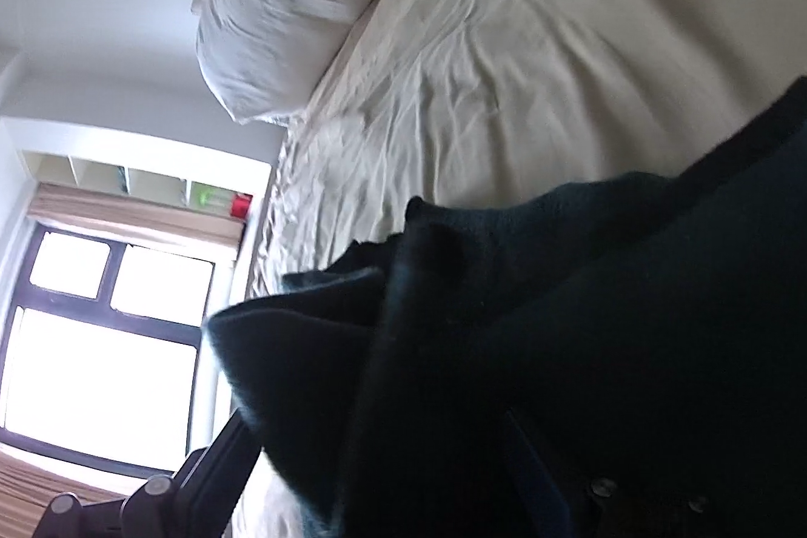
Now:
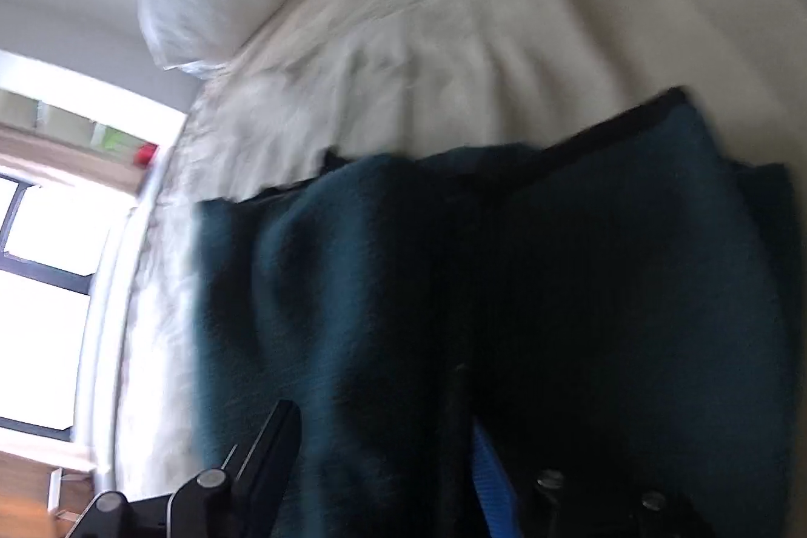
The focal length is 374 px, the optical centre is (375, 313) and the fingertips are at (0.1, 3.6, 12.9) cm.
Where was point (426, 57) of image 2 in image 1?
[500, 75]
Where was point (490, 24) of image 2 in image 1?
[560, 24]
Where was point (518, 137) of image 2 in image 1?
[632, 162]
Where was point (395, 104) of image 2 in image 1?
[479, 135]
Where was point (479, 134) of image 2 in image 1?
[585, 163]
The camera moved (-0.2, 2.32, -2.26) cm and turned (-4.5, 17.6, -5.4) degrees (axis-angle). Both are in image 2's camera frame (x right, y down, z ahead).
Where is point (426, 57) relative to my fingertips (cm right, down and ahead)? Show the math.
Match in image 1: (500, 75)
Lens distortion: too large to triangulate
Estimated depth: about 22.3 cm
Right of the camera: about 3.7 cm
Down from the camera: about -18.6 cm
From the fingertips = (right, down, depth) - fingertips = (3.7, -18.6, 22.3) - (0.1, 3.6, 12.9) = (3.6, -22.2, 9.4) cm
Between the fingers? no
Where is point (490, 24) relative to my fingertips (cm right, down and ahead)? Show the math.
Match in image 1: (560, 24)
Lens distortion: too large to triangulate
Estimated depth: about 18.4 cm
Right of the camera: about 7.6 cm
Down from the camera: about -19.2 cm
From the fingertips = (right, down, depth) - fingertips = (7.6, -19.2, 18.4) - (0.1, 3.6, 12.9) = (7.5, -22.8, 5.5) cm
Between the fingers? no
